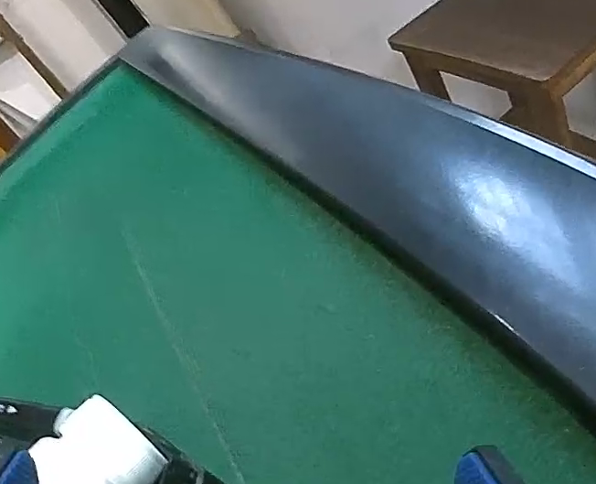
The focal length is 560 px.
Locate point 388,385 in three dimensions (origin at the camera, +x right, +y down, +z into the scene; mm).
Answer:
(27, 41, 158)

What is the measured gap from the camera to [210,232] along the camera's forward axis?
265mm

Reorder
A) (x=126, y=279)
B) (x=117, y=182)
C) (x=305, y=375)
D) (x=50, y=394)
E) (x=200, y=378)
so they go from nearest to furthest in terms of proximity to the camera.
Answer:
(x=305, y=375) → (x=200, y=378) → (x=50, y=394) → (x=126, y=279) → (x=117, y=182)

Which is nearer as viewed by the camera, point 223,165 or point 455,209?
point 455,209

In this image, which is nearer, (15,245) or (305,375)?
(305,375)

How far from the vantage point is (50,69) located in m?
2.036

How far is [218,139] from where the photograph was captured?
33.0cm

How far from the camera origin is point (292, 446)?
16.0cm

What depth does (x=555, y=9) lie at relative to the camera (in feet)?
2.628

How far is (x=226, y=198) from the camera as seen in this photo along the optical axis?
279 mm

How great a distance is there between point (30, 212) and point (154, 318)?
0.863ft

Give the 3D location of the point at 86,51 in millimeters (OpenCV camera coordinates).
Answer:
(-844, -794, 2093)

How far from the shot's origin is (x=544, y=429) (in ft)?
0.409

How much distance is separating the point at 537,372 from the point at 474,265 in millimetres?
39

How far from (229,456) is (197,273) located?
9.8 cm

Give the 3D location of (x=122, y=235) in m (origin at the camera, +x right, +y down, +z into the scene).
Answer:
(-0.101, -0.005, 0.314)

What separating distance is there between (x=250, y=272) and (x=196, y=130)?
16.3 cm

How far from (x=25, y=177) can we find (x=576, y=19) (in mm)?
803

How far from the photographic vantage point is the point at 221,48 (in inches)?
17.15

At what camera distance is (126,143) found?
418 mm

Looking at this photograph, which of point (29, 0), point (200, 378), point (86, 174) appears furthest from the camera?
point (29, 0)

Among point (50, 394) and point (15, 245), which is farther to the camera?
point (15, 245)

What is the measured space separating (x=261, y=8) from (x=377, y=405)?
1923 mm
